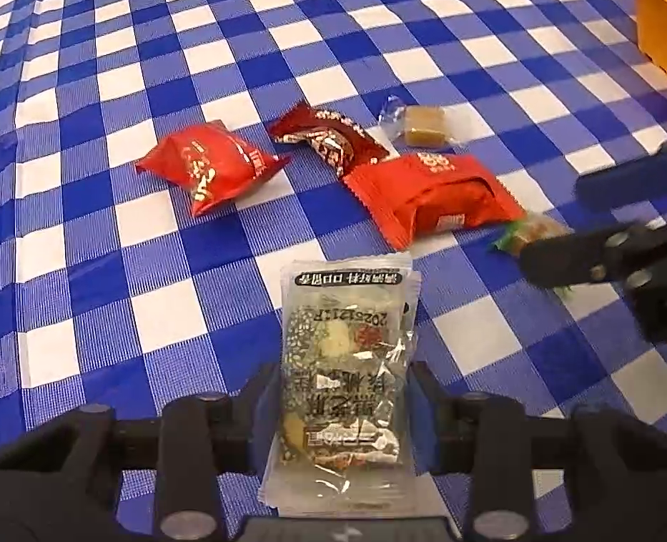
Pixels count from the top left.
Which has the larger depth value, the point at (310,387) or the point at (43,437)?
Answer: The point at (310,387).
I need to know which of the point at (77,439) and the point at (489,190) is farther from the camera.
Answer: The point at (489,190).
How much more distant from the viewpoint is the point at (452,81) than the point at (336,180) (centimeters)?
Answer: Roughly 4.1 cm.
